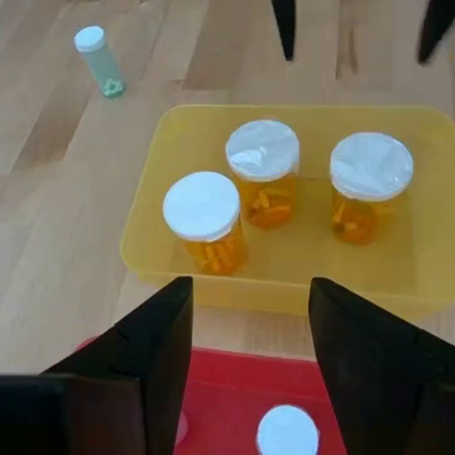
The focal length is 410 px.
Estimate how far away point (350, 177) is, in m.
0.234
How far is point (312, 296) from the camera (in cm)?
10.1
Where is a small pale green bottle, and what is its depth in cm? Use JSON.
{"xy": [97, 61], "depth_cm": 36.5}
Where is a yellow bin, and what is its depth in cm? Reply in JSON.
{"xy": [437, 272], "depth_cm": 24.4}
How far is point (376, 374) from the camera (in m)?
0.069
